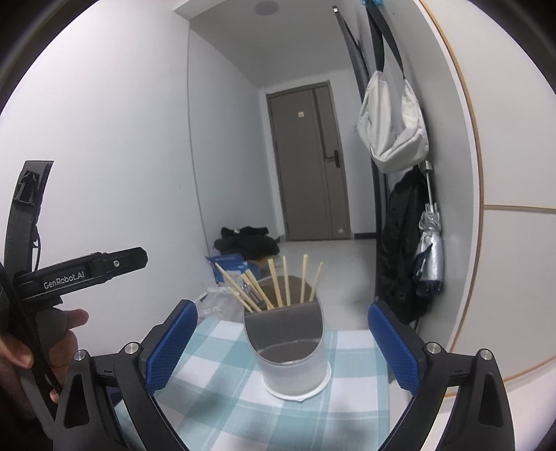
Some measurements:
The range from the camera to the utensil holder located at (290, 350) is 26.3 cm.
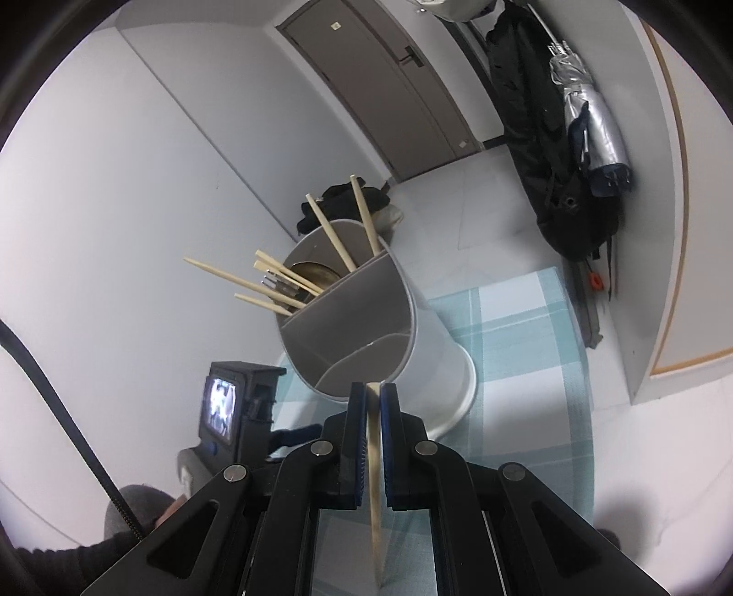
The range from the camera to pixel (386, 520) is 19.9 cm.
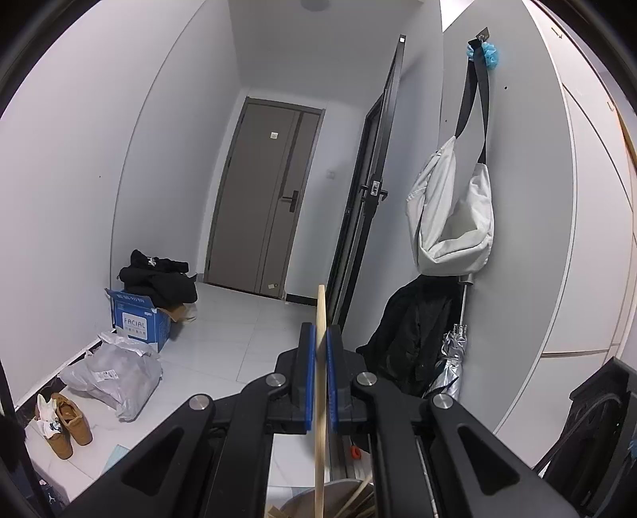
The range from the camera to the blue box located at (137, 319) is 97.0 cm.
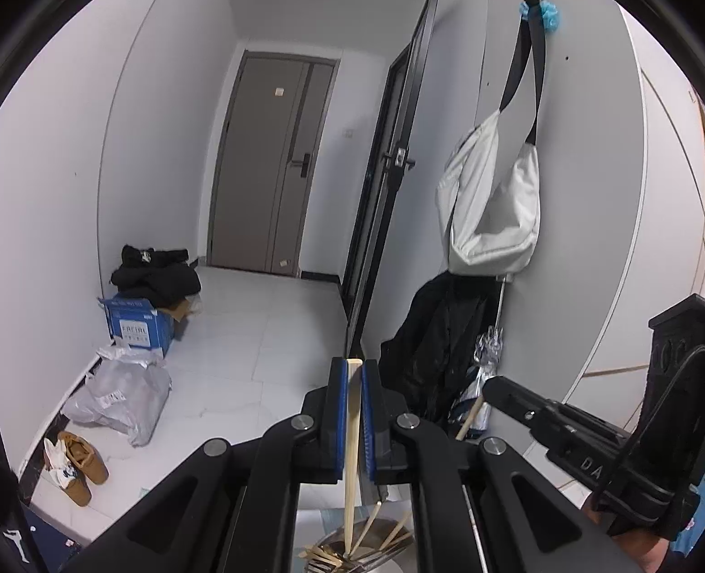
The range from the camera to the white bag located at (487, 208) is 45.8 cm.
